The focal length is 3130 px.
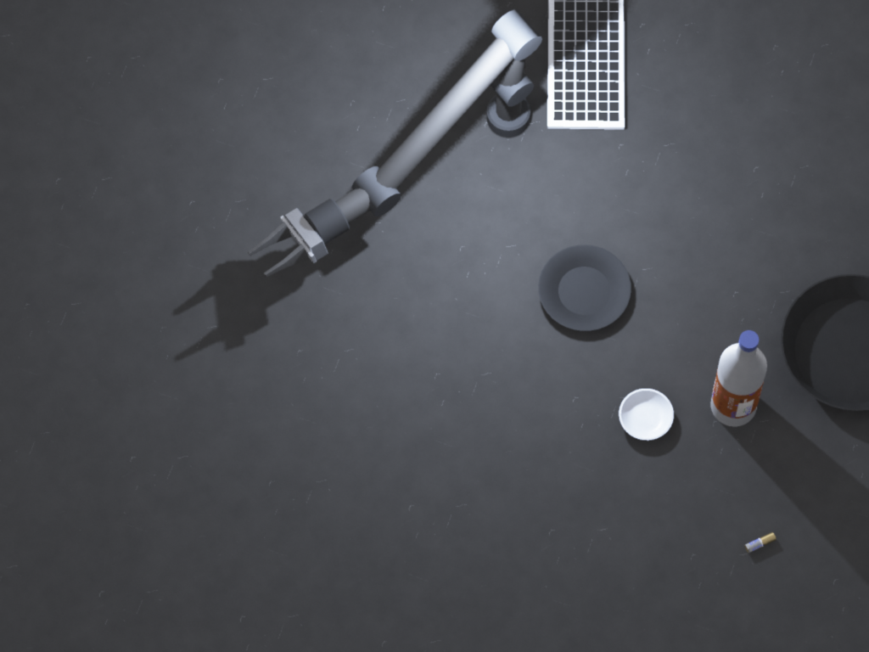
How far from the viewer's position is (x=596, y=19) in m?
5.383

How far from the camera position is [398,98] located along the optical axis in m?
5.351

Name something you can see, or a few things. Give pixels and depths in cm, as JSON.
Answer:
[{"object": "bottle", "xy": [739, 381], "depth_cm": 494.9}, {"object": "bowl", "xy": [646, 414], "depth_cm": 513.5}]

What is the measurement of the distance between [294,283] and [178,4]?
562 millimetres

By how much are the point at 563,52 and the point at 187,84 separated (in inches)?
25.47

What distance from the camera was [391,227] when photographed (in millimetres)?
5265

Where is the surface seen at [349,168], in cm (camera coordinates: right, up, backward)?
(-14.5, 26.7, -530.5)

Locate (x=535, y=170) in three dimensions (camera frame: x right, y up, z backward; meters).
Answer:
(0.172, 0.264, -5.300)

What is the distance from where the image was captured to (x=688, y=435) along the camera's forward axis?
5.126 metres

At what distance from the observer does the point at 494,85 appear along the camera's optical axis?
519.0 cm

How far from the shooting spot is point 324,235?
510.6 centimetres

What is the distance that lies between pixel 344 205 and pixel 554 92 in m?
0.459

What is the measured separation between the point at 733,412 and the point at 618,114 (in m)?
0.585

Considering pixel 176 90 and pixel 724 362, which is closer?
pixel 724 362

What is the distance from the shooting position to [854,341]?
5.178 meters

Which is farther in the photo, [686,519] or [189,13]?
[189,13]

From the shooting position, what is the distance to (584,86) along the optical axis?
533.7 cm
